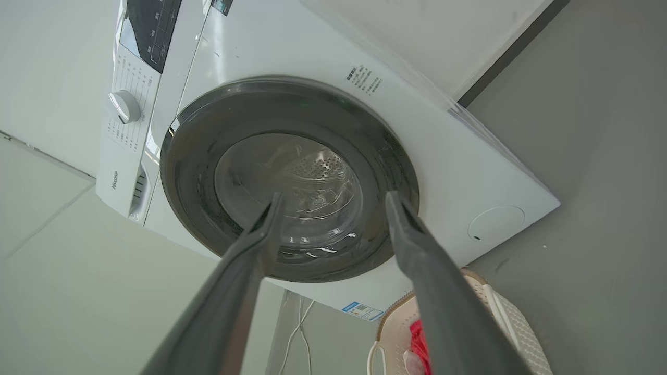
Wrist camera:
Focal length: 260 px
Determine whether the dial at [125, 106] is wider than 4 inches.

no

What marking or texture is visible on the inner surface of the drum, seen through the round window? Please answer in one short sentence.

The inner surface of the drum has a pattern of small holes.

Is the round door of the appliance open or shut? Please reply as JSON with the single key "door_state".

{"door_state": "shut"}

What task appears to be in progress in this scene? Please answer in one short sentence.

The gripper appears to be doing laundry at a washing machine.

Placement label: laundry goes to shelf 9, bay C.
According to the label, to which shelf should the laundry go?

Shelf 9

